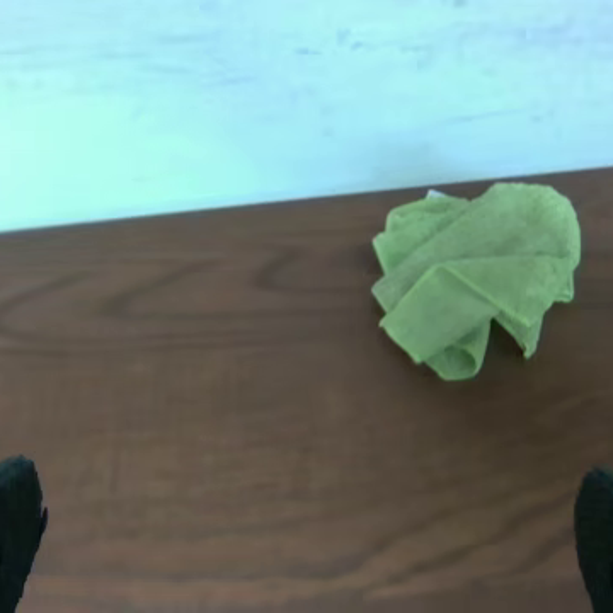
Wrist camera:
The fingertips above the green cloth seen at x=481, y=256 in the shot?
no
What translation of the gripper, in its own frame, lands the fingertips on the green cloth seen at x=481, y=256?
14.5 cm right; 8.3 cm down; 36.4 cm forward
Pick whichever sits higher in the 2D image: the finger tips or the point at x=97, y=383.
the point at x=97, y=383
